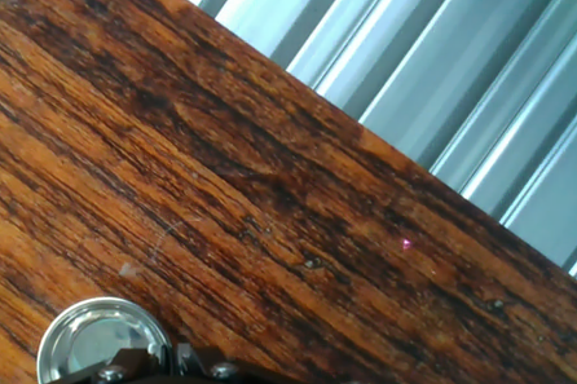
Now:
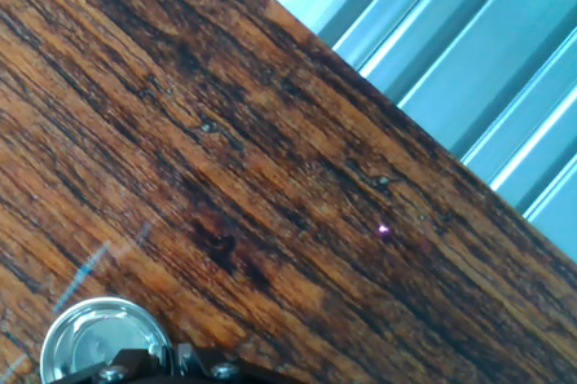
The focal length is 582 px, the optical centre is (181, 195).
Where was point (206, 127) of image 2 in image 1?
[309, 263]
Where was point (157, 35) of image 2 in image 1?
[251, 175]
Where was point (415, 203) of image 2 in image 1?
[533, 325]
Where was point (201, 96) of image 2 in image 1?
[301, 232]
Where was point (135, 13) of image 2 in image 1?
[227, 156]
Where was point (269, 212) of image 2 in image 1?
[383, 345]
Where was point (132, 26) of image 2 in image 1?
[225, 169]
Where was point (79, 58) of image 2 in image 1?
[175, 206]
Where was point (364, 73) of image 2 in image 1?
[466, 194]
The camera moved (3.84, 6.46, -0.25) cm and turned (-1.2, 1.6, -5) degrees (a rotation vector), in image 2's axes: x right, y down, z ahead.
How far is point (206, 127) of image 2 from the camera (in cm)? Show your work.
Match in image 1: (309, 263)
Lens distortion: small
Without the rotation = (309, 263) rotated by (1.2, -1.6, 5) degrees = (286, 260)
Disparity in y = 260 − 127 = 133 px
Pixels from centre = 260 − 195 = 65 px
Depth = (focal length × move down − pixels from centre × move ahead) / disparity = (582 × 6.46 − 65 × (-0.25)) / 133 = (3759.72 − (-16.25)) / 133 = 3775.97 / 133 = 28.4 cm
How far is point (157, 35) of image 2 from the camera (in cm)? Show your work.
Match in image 1: (251, 175)
Lens distortion: small
Without the rotation = (251, 175) rotated by (1.2, -1.6, 5) degrees = (237, 168)
Disparity in y = 168 − 35 = 133 px
Pixels from centre = 168 − 195 = -27 px
Depth = (focal length × move down − pixels from centre × move ahead) / disparity = (582 × 6.46 − (-27) × (-0.25)) / 133 = (3759.72 − 6.75) / 133 = 3752.97 / 133 = 28.2 cm
